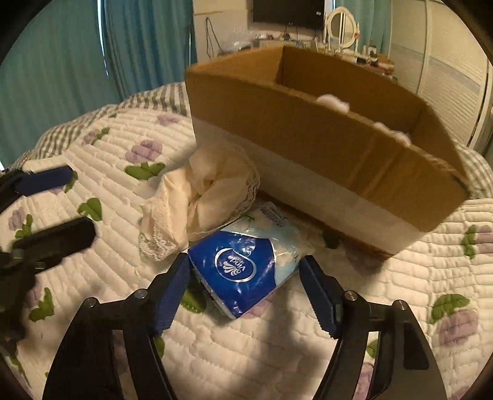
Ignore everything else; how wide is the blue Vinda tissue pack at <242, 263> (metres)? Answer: 0.051 m.
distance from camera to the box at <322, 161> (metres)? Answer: 0.100 m.
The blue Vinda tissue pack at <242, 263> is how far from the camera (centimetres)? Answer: 11.0 cm.
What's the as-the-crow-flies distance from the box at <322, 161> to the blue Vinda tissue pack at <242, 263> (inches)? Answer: 3.0 in.
